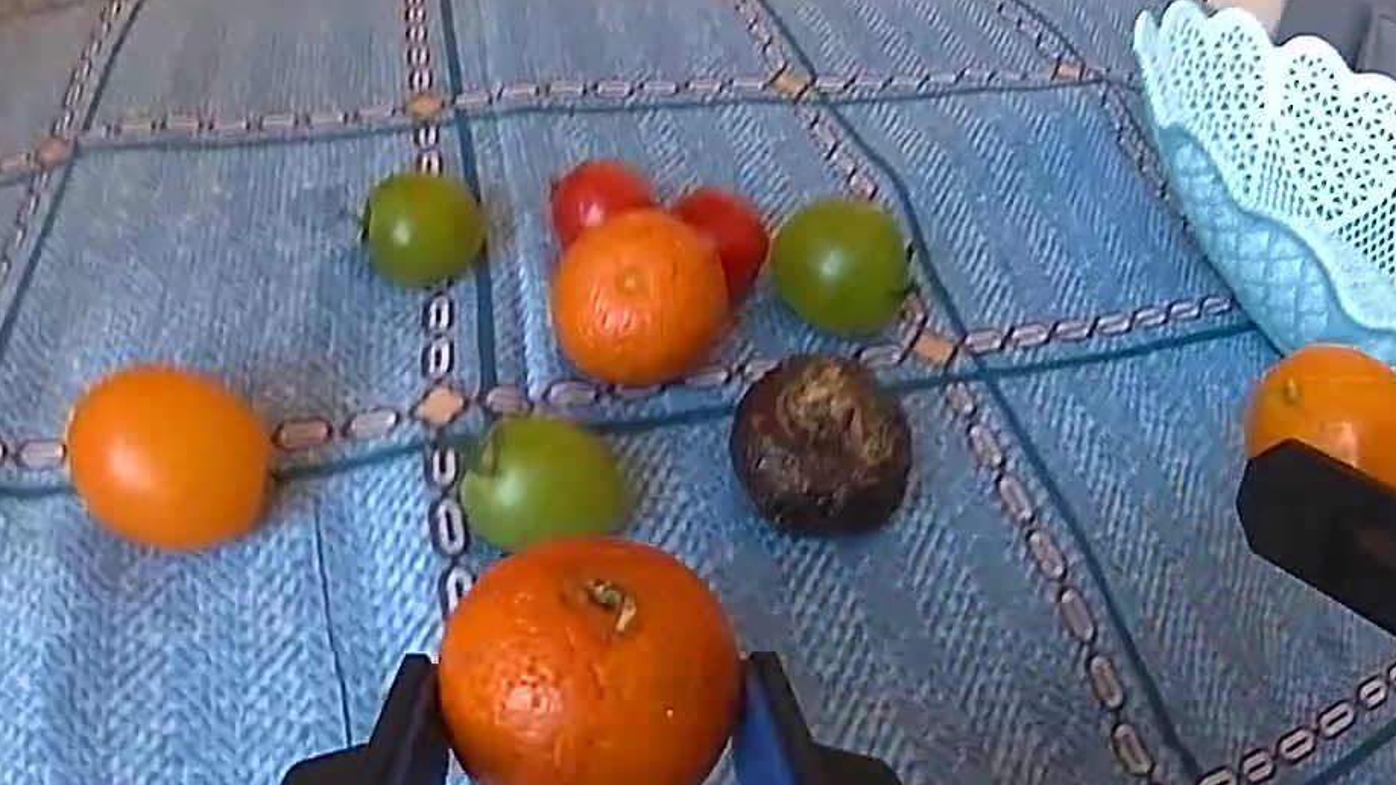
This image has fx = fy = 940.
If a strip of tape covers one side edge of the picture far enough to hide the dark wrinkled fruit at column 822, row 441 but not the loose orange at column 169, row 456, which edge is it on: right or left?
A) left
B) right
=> B
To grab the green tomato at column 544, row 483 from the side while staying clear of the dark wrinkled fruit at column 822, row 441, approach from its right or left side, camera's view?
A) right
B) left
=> B
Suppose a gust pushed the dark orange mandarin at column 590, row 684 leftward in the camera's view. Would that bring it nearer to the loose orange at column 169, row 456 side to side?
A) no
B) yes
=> B
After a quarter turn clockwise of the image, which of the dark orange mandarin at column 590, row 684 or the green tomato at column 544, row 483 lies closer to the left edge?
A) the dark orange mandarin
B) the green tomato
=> A
